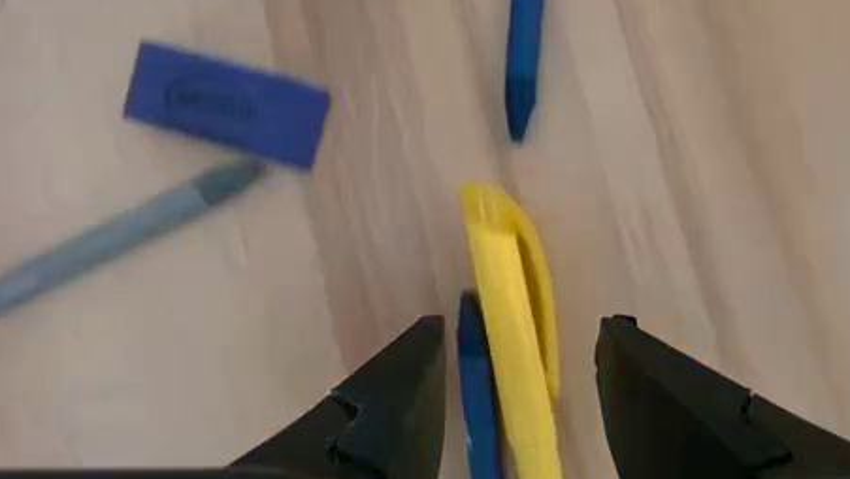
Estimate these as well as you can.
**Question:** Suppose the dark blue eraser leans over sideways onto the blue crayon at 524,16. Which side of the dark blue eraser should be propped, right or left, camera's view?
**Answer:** right

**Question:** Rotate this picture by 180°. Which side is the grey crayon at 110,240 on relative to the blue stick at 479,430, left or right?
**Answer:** right

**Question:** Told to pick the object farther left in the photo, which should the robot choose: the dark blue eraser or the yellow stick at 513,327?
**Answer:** the dark blue eraser

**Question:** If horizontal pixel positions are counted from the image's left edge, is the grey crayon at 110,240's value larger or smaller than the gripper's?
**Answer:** smaller

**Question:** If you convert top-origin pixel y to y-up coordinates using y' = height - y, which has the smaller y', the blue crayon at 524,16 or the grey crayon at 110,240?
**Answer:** the grey crayon

